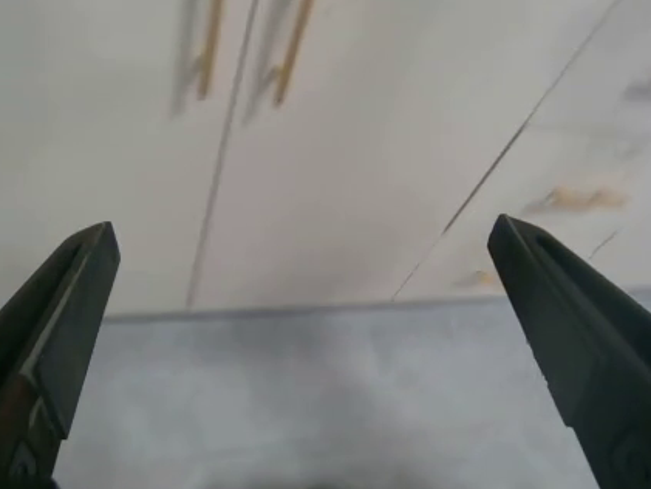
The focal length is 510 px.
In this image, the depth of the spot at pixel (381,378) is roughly 998mm.
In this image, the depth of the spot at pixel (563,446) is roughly 1065mm.
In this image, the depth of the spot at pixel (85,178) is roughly 532mm.
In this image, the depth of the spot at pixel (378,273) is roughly 894mm.
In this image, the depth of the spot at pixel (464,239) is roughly 886mm.
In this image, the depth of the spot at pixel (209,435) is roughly 810mm.
